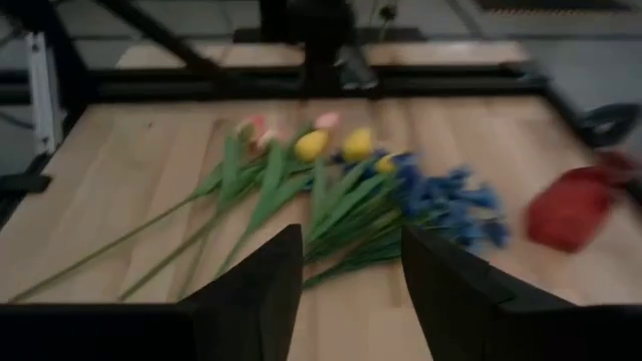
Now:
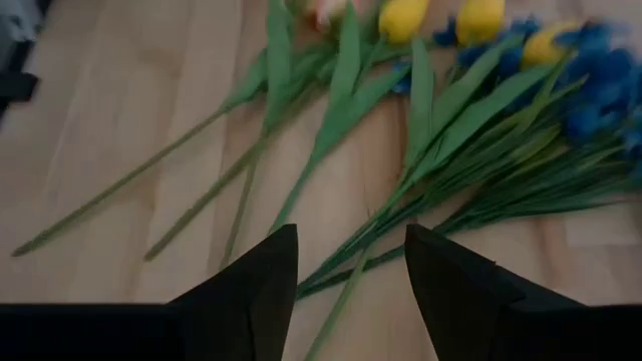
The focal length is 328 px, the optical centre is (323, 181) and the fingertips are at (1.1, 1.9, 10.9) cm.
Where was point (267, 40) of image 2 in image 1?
[223, 157]
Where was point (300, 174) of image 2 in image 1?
[239, 239]
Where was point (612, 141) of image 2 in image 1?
[425, 215]
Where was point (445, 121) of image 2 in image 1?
[333, 204]
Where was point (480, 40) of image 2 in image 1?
[357, 160]
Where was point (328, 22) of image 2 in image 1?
[264, 147]
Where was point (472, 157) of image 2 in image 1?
[347, 225]
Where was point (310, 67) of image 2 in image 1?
[250, 174]
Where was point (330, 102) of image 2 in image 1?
[262, 194]
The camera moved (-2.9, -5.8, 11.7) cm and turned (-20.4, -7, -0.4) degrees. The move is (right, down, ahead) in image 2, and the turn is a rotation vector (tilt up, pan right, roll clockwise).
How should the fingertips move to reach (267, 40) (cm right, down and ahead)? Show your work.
Same point in image 1: (223, 157)
Lens distortion: small
With the camera's turn undone = (223, 157) rotated by (20.4, 7, 0.4) degrees = (259, 33)
Disparity in x = 259 - 267 = -8 px, too small to triangulate
Depth ~ 25.3 cm
Right of the camera = (x - centre x) * depth / focal length = (267 - 323) * 25.3 / 328 = -4.3 cm
Down from the camera = (y - centre y) * depth / focal length = (40 - 181) * 25.3 / 328 = -10.9 cm
Offset = (right, down, depth) - fingertips = (-4.3, -10.9, 25.3) - (1.1, 1.9, 10.9) = (-5.4, -12.8, 14.4) cm
Between the fingers? no
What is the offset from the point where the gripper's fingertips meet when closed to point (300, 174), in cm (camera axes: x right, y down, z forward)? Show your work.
Same point in image 1: (239, 239)
Lens distortion: small
With the camera's turn undone = (239, 239) rotated by (20.4, 7, 0.4) degrees = (281, 120)
Disparity in y = 120 - 174 = -54 px
Pixels from centre = 120 - 181 = -61 px
Depth = (focal length * move down - pixels from centre * move ahead) / disparity = (328 * (-5.8) - (-61) * 11.7) / (-54) = (-1902.4 - (-713.7)) / (-54) = -1188.7 / (-54) = 22.0 cm
Right of the camera = (x - centre x) * depth / focal length = (300 - 323) * 22.0 / 328 = -1.5 cm
Down from the camera = (y - centre y) * depth / focal length = (174 - 181) * 22.0 / 328 = -0.5 cm
Offset = (right, down, depth) - fingertips = (-1.5, -0.5, 22.0) - (1.1, 1.9, 10.9) = (-2.6, -2.4, 11.1) cm
Between the fingers? no
